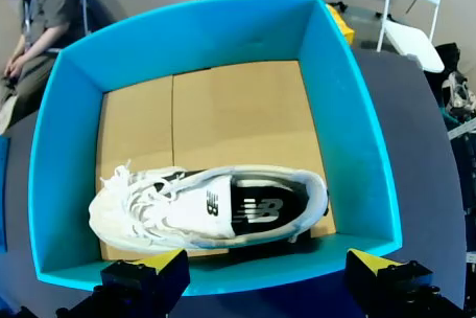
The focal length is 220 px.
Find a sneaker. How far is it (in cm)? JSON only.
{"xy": [228, 207], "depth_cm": 17.6}
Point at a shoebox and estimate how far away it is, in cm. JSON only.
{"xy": [197, 38], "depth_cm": 25.1}
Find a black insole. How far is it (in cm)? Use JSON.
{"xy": [260, 208], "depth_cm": 24.4}
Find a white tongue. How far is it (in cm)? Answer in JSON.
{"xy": [200, 210], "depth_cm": 18.1}
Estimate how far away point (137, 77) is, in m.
0.293
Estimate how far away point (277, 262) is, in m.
0.187
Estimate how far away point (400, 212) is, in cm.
30.6
